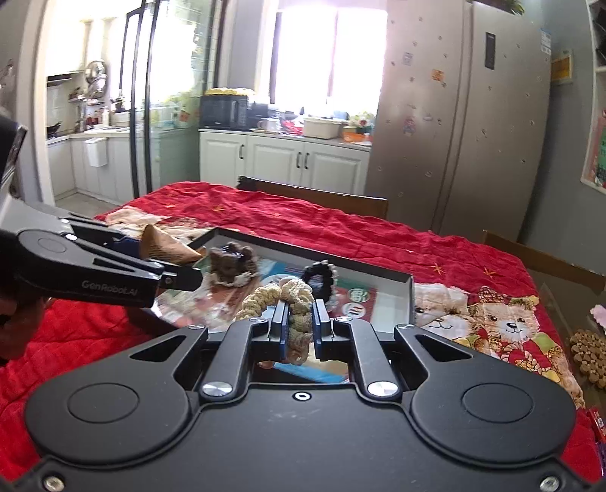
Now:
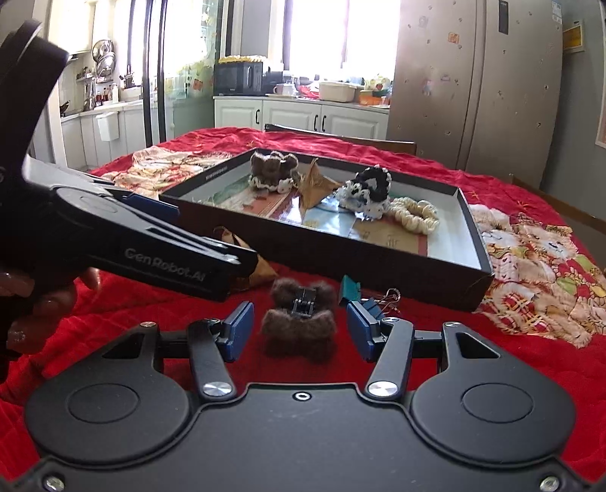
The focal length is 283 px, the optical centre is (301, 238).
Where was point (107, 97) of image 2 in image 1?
[97, 120]
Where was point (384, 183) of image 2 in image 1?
[330, 281]
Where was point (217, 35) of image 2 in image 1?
[205, 66]
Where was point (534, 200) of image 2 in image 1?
[504, 263]
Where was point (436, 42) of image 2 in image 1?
[420, 80]
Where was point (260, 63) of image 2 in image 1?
[246, 97]
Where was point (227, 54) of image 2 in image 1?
[214, 85]
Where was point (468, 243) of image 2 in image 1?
hidden
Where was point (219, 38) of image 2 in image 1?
[207, 68]
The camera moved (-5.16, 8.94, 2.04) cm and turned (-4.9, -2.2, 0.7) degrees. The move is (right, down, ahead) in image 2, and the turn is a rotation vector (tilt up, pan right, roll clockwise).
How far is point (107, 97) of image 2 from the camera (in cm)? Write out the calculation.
In image 1: (97, 120)
Lens distortion: too large to triangulate
Estimated depth ≈ 268.1 cm
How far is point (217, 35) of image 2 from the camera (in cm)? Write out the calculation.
In image 1: (205, 66)
Lens distortion: too large to triangulate
Estimated depth ≈ 187.8 cm
